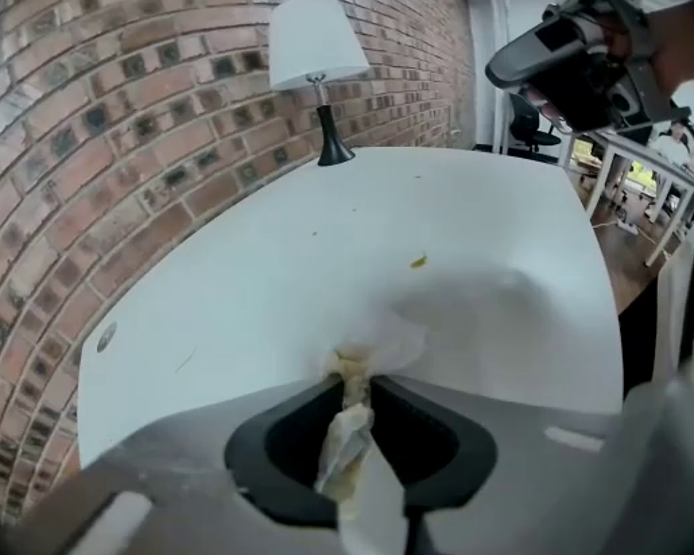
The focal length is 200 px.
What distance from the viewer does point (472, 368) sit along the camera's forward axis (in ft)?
0.346

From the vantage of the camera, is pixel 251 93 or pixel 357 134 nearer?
pixel 251 93

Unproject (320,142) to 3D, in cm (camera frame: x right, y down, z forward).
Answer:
(-8.0, -39.9, 53.0)

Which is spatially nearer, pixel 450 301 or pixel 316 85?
pixel 450 301

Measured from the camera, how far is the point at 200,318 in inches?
7.29

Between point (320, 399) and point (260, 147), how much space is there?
1.723 feet

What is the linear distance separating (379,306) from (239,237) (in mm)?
248

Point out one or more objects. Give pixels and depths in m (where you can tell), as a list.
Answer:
- small yellow crumb (421, 262): 0.173 m
- table (249, 272): 0.218 m
- tissue (387, 341)
- white-shaded lamp (316, 57)

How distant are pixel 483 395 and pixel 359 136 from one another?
79.5 cm

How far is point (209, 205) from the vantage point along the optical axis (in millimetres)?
374

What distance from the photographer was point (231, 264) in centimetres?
24.0

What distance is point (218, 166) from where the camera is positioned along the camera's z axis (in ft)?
1.174

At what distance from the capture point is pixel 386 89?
652 mm

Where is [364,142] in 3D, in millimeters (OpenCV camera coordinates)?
(64, -506, 674)

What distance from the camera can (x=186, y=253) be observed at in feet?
1.000

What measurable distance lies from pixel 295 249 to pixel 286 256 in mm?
14

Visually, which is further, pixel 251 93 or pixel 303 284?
pixel 251 93

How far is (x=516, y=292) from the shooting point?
128 mm
